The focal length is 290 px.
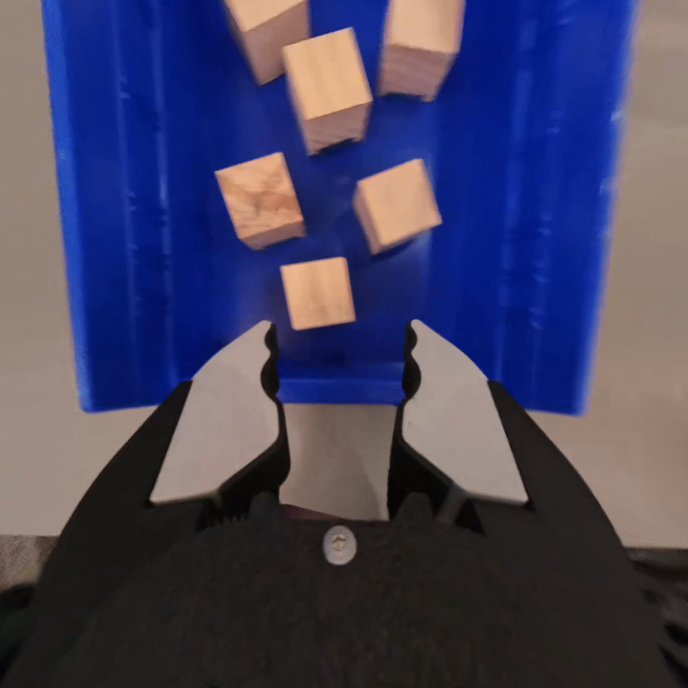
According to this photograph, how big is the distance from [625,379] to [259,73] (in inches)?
14.06

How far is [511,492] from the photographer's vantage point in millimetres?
61

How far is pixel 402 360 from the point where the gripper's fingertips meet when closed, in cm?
9.7

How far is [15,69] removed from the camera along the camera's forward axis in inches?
7.29

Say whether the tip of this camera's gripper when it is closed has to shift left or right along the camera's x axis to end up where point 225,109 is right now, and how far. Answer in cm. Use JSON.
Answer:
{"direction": "left", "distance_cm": 7.9}

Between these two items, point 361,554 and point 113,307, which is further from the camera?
point 113,307

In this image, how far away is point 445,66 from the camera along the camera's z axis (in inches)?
6.85

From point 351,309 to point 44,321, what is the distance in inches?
8.64

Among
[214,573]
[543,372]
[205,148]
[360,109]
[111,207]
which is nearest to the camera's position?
[214,573]

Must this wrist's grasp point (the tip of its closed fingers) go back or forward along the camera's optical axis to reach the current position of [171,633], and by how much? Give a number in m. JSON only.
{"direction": "back", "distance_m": 0.103}

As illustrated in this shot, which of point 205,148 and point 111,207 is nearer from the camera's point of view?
point 111,207

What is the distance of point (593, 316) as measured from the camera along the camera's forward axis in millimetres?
127

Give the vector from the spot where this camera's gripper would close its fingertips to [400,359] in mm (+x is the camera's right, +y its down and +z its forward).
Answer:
(45, 22, 82)

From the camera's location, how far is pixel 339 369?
0.707 ft

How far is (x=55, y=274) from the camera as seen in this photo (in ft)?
0.662

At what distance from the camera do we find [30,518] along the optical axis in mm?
223

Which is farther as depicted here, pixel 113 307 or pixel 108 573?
pixel 113 307

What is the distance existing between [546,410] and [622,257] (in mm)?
177

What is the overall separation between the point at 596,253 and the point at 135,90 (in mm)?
217

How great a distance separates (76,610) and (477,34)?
0.318m

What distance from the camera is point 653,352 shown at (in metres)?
0.240

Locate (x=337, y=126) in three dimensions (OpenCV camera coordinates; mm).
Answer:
(-4, -134, 178)

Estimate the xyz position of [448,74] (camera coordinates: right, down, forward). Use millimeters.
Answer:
(73, -188, 201)

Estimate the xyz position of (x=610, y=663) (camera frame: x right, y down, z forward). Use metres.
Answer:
(0.035, 0.042, 0.038)

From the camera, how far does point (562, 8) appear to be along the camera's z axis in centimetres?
13.6

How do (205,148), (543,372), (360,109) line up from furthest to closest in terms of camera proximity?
1. (205,148)
2. (360,109)
3. (543,372)

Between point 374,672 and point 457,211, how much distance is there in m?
0.237
